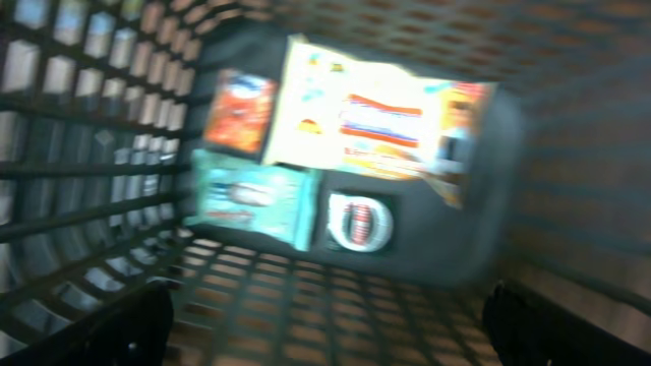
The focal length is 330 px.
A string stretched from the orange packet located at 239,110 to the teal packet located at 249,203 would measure 9.3 centimetres.
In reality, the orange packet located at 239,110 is 5.8 centimetres wide.
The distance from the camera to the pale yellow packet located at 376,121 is 33.2 centimetres.
